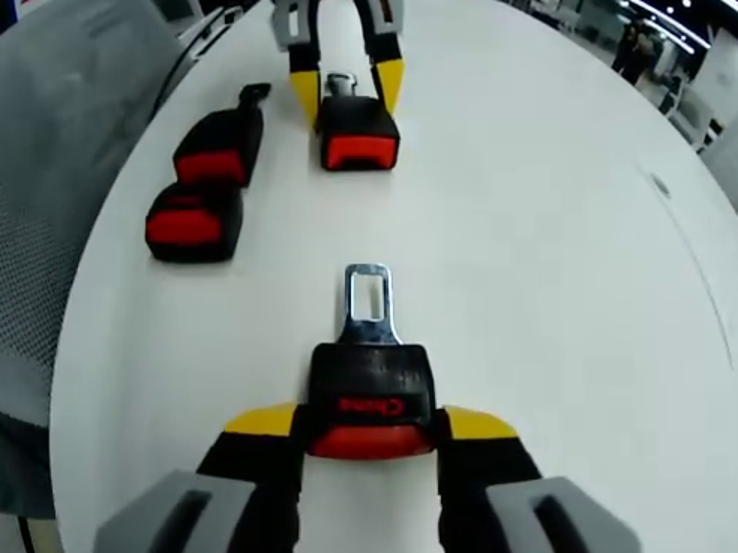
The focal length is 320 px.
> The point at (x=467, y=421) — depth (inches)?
3.7in.
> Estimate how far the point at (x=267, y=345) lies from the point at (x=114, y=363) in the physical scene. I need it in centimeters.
8.8cm.
